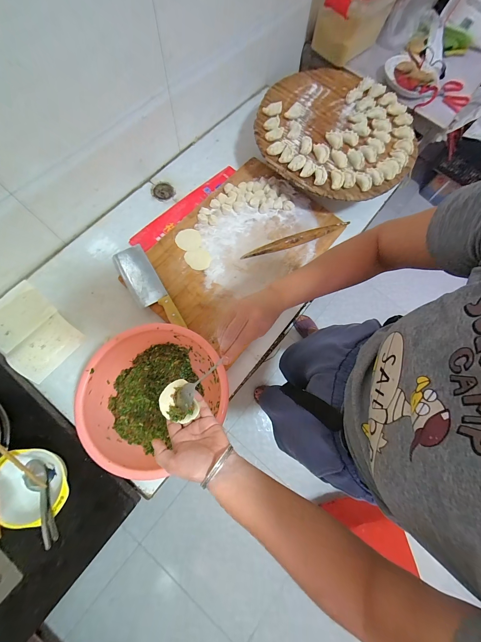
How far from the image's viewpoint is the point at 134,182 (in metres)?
0.746

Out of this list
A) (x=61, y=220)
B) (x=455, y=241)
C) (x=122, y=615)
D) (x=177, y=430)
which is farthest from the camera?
(x=122, y=615)

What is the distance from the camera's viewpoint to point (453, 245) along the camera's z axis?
0.850 ft

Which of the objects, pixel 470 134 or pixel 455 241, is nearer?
pixel 455 241

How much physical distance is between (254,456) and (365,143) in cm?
132.6

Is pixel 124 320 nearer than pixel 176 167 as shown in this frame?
Yes

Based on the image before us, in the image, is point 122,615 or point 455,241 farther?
point 122,615

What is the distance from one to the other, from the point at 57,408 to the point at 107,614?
1.114m

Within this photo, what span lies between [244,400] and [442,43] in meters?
1.665

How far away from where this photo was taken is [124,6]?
0.580 m

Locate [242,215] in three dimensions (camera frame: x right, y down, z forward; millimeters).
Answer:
(7, -308, 706)

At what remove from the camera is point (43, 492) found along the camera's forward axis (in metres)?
0.432

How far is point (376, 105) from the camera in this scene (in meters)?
0.699

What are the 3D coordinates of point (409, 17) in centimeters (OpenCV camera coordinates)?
(59.6, -107.1, 84.8)

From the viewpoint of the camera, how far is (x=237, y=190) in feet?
2.301

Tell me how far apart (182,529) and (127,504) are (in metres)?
0.896

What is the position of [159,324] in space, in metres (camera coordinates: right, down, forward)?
(-0.178, 0.008, 0.532)

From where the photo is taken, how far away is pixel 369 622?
22.8 centimetres

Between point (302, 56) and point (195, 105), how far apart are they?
1.879ft

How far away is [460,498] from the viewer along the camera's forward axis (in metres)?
0.171

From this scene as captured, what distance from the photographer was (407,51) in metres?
0.875

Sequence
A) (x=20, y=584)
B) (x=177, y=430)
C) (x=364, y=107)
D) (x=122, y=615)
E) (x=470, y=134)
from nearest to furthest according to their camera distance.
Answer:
(x=177, y=430), (x=20, y=584), (x=364, y=107), (x=122, y=615), (x=470, y=134)

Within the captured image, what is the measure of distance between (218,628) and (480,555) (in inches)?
57.47
